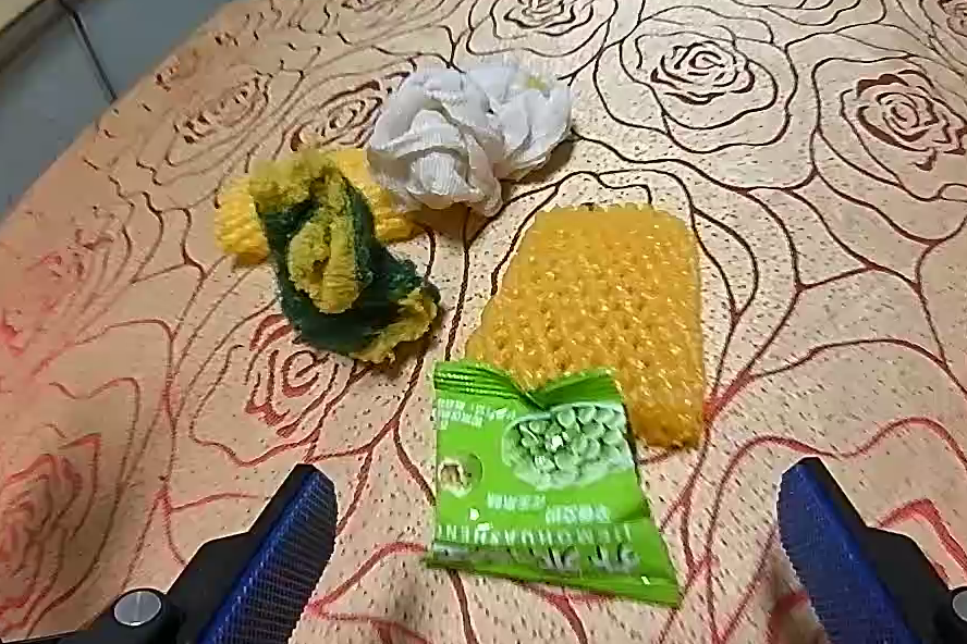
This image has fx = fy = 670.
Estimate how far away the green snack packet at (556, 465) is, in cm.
15.5
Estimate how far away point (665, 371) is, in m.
0.165
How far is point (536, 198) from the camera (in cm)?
24.6
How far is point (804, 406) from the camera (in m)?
0.172
